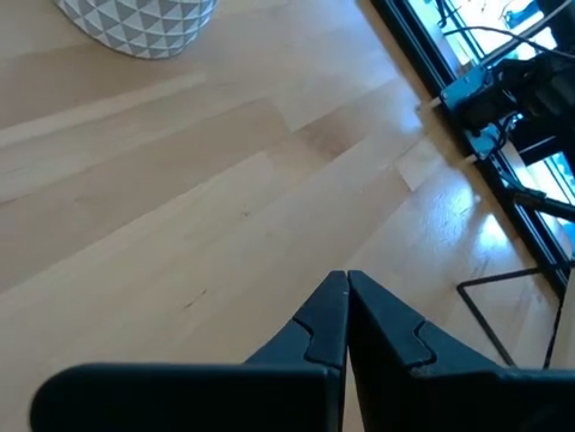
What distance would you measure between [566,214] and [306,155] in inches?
16.99

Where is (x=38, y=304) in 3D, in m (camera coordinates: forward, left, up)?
(0.245, 0.153, -0.054)

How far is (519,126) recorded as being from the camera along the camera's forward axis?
0.932 meters

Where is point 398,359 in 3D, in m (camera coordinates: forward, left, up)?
(0.059, -0.017, -0.022)

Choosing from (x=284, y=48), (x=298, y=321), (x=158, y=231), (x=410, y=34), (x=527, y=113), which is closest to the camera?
(x=298, y=321)

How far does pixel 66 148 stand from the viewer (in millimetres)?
284

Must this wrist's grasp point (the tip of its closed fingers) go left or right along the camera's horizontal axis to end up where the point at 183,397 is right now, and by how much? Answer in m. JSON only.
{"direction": "left", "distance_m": 0.025}

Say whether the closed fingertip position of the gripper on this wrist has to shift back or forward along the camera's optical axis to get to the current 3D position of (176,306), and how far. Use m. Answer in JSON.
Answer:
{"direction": "forward", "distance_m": 0.181}

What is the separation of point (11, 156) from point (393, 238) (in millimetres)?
363

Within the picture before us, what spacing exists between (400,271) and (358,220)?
78mm

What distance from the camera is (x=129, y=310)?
272mm

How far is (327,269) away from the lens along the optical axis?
0.380 meters

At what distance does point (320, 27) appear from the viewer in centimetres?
50.5

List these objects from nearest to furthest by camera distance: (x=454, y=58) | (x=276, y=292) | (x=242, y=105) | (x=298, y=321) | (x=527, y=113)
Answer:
(x=298, y=321) < (x=276, y=292) < (x=242, y=105) < (x=527, y=113) < (x=454, y=58)

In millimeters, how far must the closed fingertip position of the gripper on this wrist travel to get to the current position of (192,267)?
218

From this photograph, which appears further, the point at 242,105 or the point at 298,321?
the point at 242,105

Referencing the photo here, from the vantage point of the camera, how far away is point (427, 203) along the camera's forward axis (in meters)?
0.509

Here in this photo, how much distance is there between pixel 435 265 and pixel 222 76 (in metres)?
0.332

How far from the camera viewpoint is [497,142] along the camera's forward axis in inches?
23.94

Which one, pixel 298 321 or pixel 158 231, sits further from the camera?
pixel 158 231

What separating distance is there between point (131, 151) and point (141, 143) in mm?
12

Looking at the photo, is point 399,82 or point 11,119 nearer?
point 11,119

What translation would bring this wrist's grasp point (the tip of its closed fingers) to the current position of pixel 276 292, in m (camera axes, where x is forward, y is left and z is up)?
(0.231, 0.025, -0.046)

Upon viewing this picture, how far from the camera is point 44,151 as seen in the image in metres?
0.276

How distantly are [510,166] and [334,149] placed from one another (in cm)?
40.5

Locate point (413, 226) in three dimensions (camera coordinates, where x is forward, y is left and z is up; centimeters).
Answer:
(47.8, -15.9, -1.3)

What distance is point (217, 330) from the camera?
0.300 meters
